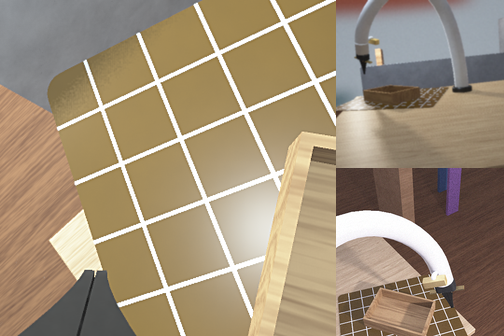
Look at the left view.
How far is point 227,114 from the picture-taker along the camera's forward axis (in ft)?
0.840

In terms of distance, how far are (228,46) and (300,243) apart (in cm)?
14.7

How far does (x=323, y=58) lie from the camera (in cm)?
25.0

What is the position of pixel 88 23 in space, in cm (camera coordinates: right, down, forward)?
(-13.5, -24.4, 57.3)

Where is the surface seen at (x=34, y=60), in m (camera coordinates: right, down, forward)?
(-0.219, -0.177, 0.545)

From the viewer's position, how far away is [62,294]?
115.4 centimetres

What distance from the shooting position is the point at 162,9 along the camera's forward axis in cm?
69.9

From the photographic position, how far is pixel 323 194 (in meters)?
0.236

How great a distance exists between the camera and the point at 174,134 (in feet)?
0.855

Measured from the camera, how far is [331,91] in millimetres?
246

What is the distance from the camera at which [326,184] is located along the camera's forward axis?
0.236 metres

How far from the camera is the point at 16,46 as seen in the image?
0.497 metres

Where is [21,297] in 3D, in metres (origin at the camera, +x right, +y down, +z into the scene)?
(-0.519, 0.460, 1.178)
